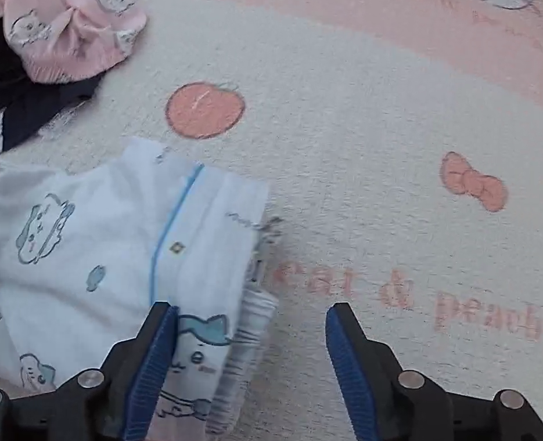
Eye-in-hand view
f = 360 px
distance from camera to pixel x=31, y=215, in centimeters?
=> 14.4 centimeters.
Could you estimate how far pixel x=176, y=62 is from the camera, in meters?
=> 0.226 meters.
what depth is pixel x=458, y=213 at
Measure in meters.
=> 0.177 meters.
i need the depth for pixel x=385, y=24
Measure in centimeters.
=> 26.5 centimeters.
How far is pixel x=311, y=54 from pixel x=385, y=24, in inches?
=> 3.6 inches.
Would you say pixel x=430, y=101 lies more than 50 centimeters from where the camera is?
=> No.
